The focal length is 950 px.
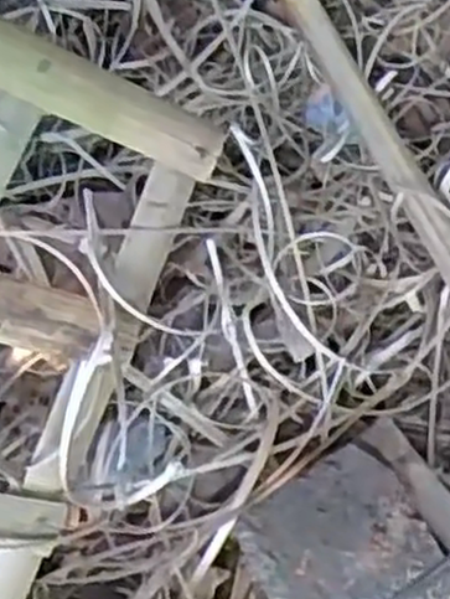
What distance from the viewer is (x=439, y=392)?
1.734 ft

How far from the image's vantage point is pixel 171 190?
479 millimetres

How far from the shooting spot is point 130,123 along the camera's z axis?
0.454 metres

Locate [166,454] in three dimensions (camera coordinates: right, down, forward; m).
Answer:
(-0.030, 0.083, 0.532)

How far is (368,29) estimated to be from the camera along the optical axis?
55.5 cm

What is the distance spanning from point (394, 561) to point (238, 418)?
0.403 feet

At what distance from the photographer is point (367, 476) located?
0.467m

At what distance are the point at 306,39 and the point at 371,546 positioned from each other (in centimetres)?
28.6

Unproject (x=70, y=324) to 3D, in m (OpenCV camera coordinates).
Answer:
(-0.070, 0.010, 0.453)

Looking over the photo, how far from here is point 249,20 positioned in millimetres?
583

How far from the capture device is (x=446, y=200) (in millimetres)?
508

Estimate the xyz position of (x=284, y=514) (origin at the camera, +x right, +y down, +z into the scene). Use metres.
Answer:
(0.030, 0.102, 0.464)

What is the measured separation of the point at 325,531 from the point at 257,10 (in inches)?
12.30

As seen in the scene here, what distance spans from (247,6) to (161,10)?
2.40 inches

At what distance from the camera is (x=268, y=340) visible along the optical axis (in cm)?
53.2

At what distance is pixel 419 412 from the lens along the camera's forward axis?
0.530 m
